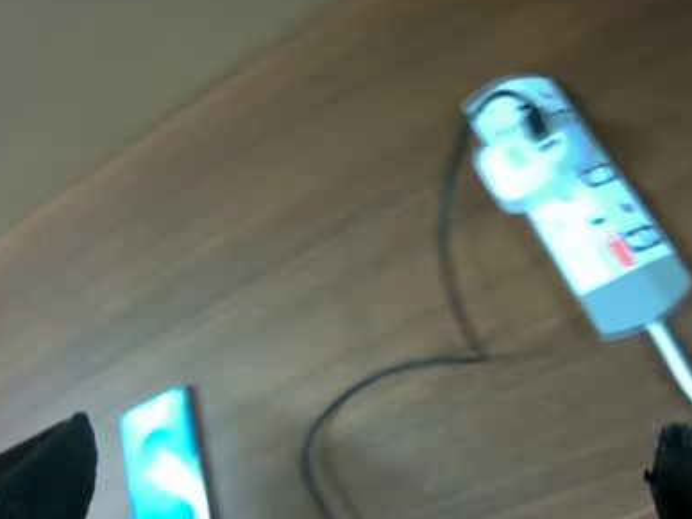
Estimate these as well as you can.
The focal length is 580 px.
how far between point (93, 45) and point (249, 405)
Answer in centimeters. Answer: 35.8
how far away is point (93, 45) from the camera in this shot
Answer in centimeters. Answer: 54.0
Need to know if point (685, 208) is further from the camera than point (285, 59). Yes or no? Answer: No
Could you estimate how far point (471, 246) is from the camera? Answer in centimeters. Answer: 43.9
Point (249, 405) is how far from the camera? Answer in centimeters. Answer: 47.6
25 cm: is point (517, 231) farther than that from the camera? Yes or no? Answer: Yes
